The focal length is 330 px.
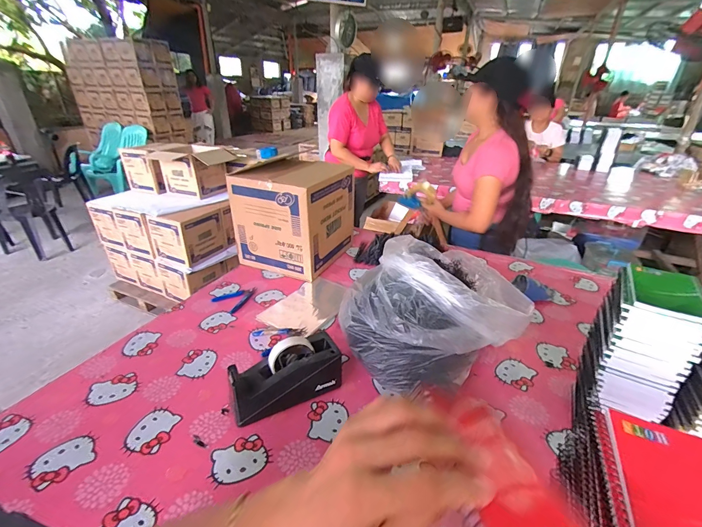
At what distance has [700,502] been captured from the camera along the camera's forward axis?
0.229 m

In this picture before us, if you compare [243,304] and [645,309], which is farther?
[243,304]

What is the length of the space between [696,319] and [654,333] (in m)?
0.045

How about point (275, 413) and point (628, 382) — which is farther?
point (275, 413)

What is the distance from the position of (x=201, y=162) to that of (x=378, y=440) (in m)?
2.685

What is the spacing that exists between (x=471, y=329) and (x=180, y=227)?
1.988 m

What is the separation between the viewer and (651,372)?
18.30 inches

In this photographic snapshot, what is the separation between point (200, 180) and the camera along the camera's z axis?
8.109 ft

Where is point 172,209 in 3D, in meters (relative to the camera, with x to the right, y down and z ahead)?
(-1.147, -0.346, 2.135)

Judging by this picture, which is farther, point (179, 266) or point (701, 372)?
point (179, 266)

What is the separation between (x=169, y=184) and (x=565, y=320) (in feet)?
8.737

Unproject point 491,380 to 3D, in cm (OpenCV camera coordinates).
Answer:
(28.9, 24.2, 68.5)

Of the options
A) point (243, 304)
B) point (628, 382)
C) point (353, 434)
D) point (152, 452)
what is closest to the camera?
point (353, 434)

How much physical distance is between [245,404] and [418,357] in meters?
0.324

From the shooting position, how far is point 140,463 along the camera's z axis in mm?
532

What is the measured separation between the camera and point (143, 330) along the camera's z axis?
828 mm

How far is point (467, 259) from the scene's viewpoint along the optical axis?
0.841 metres

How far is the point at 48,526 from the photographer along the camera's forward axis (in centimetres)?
45.3

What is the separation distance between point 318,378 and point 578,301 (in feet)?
2.588

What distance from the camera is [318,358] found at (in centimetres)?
61.2

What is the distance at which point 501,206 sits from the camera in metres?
1.338

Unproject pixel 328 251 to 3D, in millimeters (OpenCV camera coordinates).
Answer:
(-74, -40, 1084)

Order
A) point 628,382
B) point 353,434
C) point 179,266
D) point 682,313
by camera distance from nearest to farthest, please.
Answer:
point 353,434 → point 682,313 → point 628,382 → point 179,266
